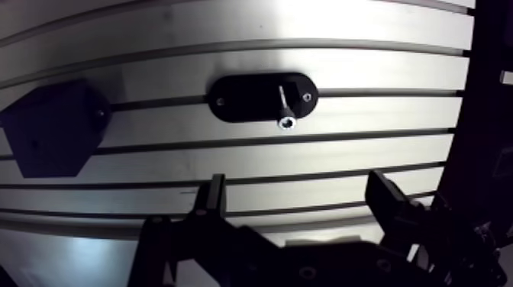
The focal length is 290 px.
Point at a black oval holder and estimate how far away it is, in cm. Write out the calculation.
Position in the image: (244, 98)
Edges: (207, 100), (317, 95)
Apparent size = √((317 - 207)² + (100 - 95)²) = 110 px
True size ≈ 10.5 cm
Distance = focal length · true size / apparent size = 290 · 10.5 / 110 = 27.7 cm
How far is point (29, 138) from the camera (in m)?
0.22
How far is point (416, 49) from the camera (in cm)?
26.2
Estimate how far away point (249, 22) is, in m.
0.24
